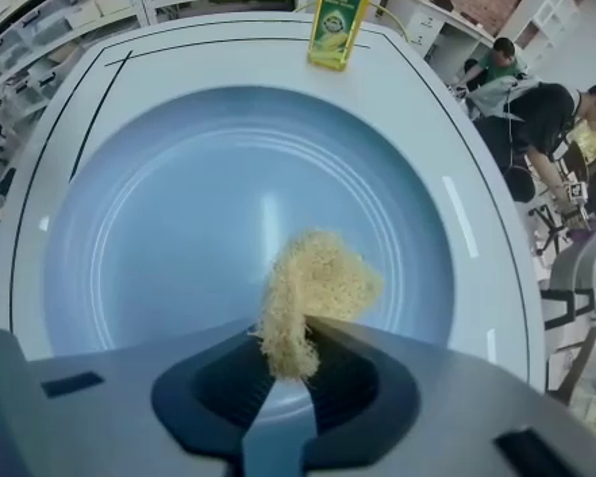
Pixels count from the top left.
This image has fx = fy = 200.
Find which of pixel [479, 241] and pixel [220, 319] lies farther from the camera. pixel [479, 241]
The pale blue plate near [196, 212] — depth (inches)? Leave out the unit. 5.2
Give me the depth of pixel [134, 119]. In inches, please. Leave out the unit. 4.1
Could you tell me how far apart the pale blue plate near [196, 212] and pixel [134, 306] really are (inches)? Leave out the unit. 3.0
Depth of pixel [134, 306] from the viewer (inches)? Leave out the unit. 4.3
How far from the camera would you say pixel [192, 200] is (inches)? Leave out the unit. 5.2
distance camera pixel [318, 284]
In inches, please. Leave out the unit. 4.5
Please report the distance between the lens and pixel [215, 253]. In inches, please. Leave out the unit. 5.0
